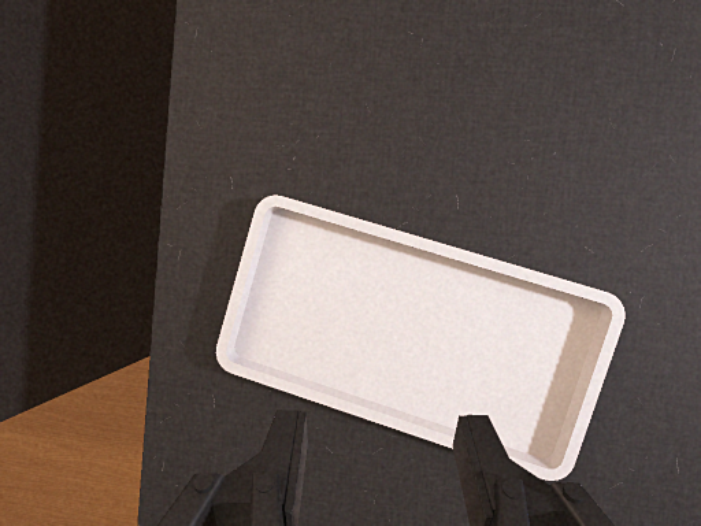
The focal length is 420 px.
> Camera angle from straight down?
Around 6°.
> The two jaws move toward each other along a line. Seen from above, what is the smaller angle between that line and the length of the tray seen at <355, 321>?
Around 15°.
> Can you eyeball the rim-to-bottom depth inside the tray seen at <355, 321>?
Around 0.7 inches.
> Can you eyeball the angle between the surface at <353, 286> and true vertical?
Around 90°.
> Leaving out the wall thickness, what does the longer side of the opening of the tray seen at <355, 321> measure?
Around 10.5 inches.
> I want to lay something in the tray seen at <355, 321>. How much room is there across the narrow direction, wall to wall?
Around 5.1 inches.
